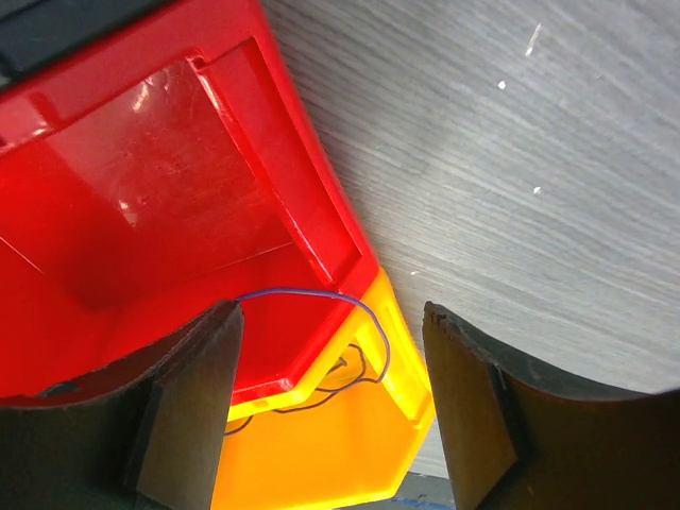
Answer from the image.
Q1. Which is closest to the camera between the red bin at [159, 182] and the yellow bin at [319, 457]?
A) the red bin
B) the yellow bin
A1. A)

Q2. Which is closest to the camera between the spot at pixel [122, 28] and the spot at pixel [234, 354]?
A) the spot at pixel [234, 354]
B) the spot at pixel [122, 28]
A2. B)

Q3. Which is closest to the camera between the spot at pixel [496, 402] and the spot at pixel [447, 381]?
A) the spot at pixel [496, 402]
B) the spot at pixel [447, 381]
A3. A)

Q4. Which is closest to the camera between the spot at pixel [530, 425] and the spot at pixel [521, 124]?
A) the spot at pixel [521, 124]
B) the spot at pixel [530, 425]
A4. B)

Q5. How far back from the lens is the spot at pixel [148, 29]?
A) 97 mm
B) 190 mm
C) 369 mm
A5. A)

